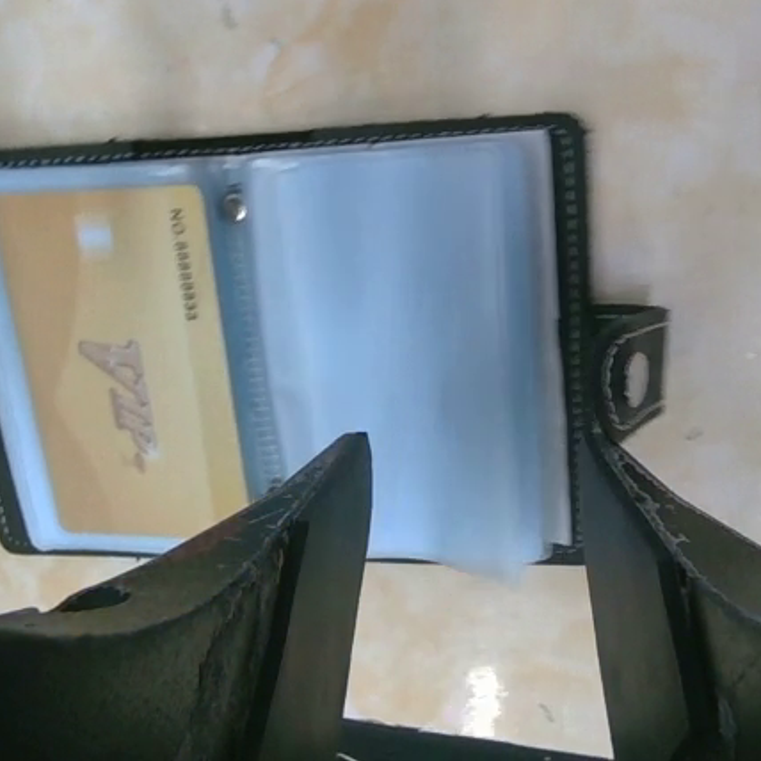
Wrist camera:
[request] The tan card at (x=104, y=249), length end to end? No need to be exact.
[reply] 0.08m.
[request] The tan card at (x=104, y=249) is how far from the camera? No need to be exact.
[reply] 0.17m.
